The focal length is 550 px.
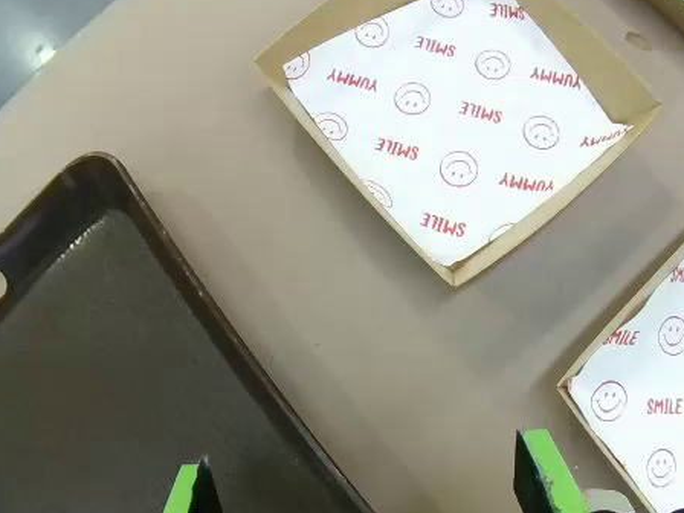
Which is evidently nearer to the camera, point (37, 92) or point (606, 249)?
point (606, 249)

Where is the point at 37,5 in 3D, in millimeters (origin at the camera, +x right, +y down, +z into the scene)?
(-726, -602, 1082)

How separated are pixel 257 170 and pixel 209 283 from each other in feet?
0.197

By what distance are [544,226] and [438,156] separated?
5.9 cm

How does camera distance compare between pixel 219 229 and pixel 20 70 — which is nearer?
pixel 219 229

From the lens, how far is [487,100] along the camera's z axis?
258mm

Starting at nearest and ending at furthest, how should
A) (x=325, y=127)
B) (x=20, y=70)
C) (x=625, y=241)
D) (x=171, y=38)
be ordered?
(x=625, y=241) < (x=325, y=127) < (x=171, y=38) < (x=20, y=70)

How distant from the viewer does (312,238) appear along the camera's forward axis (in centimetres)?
25.8

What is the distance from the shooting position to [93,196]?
0.276 m

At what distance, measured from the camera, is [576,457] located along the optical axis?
0.220 metres

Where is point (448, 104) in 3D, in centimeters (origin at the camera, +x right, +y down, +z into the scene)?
(5.1, -7.4, 26.0)

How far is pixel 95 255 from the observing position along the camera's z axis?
10.72 inches

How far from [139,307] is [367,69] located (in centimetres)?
16.4

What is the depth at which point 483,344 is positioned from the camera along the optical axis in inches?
9.31

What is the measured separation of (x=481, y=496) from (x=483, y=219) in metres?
0.125

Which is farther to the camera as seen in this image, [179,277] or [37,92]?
[37,92]

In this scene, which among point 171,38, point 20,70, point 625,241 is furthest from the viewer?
point 20,70

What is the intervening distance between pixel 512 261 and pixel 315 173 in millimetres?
102

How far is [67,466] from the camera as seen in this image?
25.2cm

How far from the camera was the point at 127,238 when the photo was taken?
0.889 feet

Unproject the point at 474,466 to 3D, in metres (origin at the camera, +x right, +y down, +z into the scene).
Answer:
(0.058, 0.092, 0.227)

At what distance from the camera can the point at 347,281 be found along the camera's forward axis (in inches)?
9.89

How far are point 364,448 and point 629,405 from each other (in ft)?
0.403
